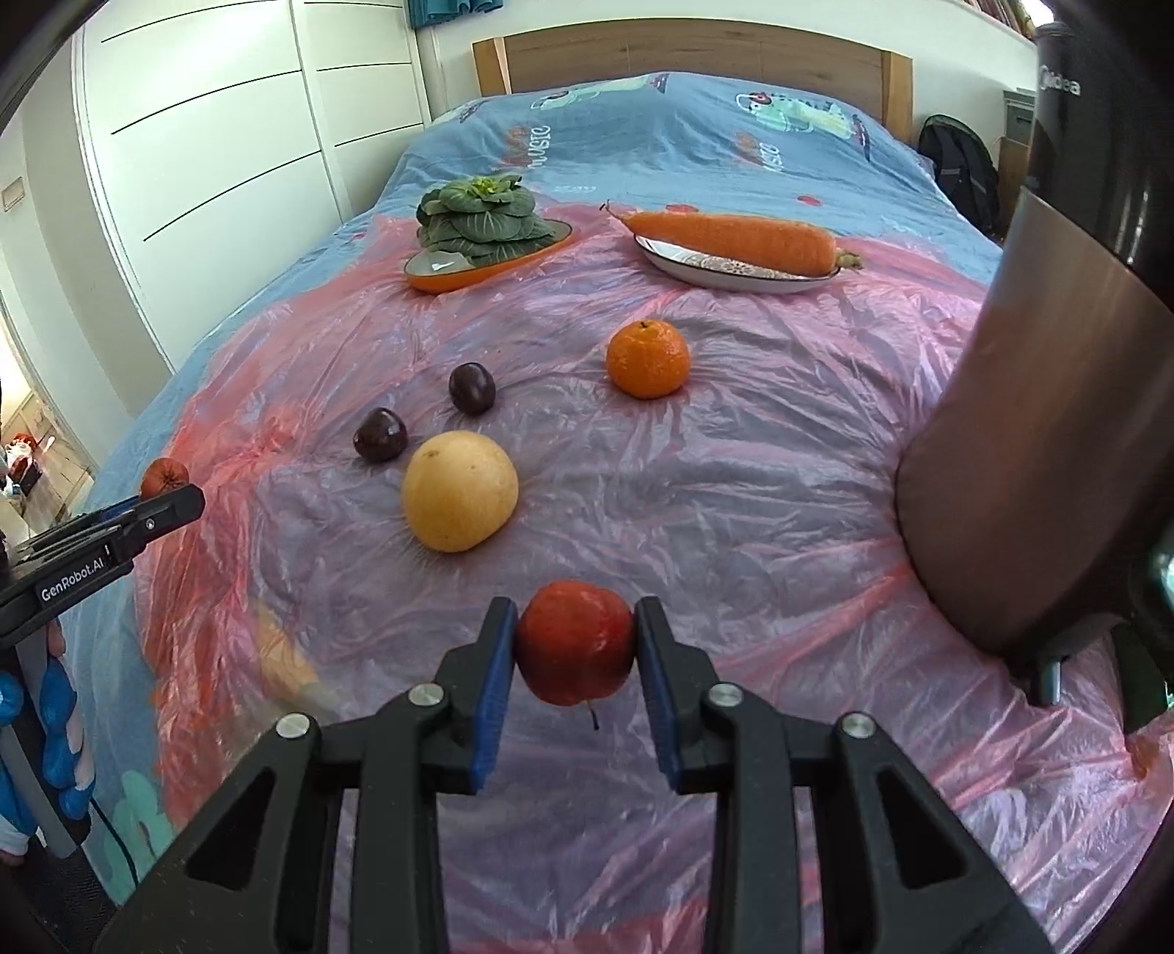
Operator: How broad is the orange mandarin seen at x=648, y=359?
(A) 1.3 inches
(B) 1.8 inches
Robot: B
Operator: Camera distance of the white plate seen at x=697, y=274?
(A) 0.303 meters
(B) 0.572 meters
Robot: A
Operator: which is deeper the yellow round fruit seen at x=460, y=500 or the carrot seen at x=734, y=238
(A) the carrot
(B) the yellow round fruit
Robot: A
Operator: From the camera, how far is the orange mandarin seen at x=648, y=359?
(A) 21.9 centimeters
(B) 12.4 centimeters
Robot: A
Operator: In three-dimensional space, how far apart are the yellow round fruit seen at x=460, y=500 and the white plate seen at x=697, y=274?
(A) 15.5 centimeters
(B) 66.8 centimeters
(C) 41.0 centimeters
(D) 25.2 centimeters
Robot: D
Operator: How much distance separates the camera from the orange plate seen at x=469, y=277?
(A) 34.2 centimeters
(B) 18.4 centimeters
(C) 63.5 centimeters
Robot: A
